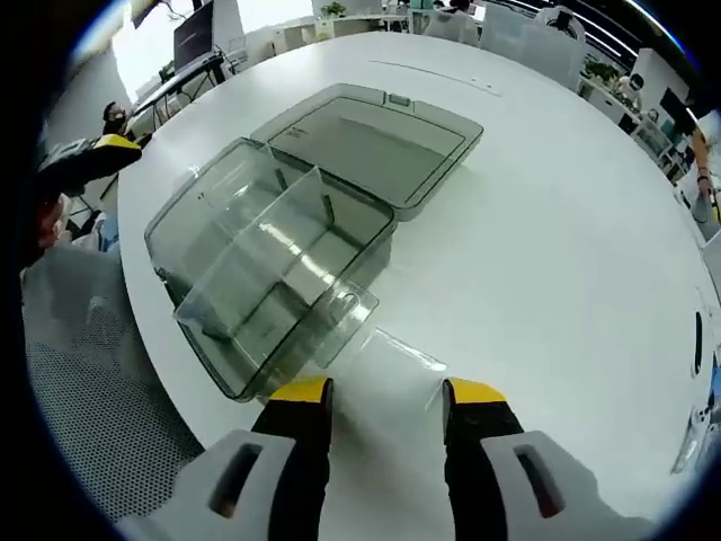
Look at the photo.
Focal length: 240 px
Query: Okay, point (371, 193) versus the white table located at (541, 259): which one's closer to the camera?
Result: In the comparison between point (371, 193) and the white table located at (541, 259), the closer to the camera is point (371, 193).
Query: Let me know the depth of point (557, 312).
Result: The camera is separated from point (557, 312) by 135 mm.
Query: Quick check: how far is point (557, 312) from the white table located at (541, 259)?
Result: The white table located at (541, 259) lies at a distance from point (557, 312) of about 43 mm.
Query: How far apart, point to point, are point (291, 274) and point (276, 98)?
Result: The real-world distance between point (291, 274) and point (276, 98) is approximately 339 mm.
